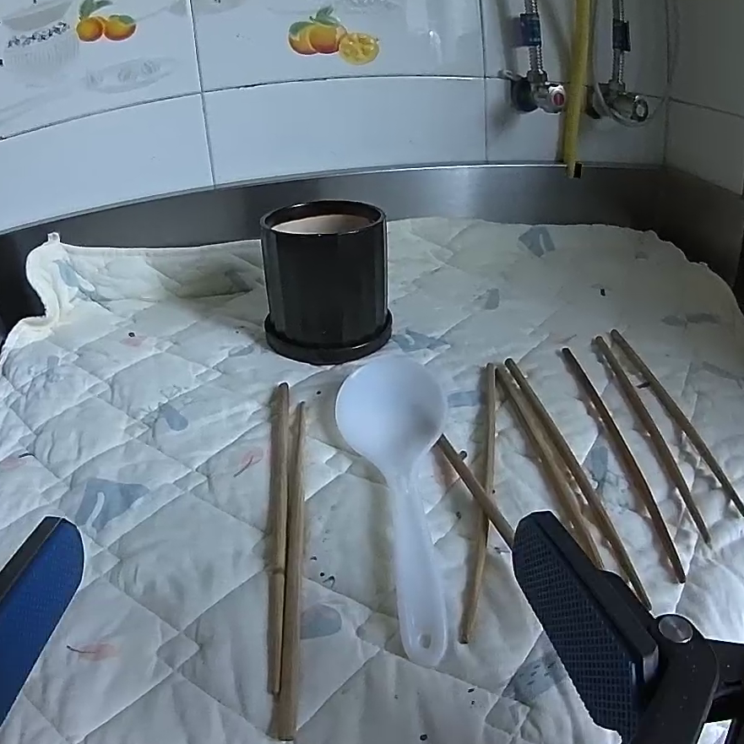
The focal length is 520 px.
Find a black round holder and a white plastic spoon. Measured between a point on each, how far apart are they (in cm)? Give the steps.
Black round holder: pixel (326, 279), depth ≈ 39.7 cm
White plastic spoon: pixel (400, 456), depth ≈ 32.0 cm
Gap in the image plane ≈ 13.1 cm
Depth gap = 39.7 − 32.0 = 7.7 cm
Total distance = √(gap in the image plane² + depth gap²) = √(13.1² + 7.7²) = 15.2 cm
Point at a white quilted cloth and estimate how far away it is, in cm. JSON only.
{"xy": [160, 456], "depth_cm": 34.5}
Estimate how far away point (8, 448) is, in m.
0.360
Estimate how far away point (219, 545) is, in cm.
27.6
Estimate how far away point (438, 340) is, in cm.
44.5
